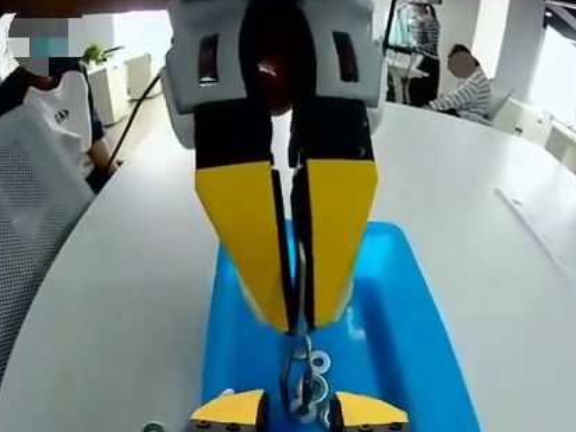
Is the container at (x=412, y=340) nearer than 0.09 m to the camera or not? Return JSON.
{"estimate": false}
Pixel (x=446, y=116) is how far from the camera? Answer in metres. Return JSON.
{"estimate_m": 0.746}
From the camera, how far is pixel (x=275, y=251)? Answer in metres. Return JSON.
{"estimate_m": 0.075}
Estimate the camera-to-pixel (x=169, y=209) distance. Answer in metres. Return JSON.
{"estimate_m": 0.291}
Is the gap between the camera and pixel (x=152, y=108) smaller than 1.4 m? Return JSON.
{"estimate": false}
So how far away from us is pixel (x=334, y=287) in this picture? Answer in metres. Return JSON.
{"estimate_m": 0.077}
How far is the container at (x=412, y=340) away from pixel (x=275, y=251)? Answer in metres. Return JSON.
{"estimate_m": 0.127}
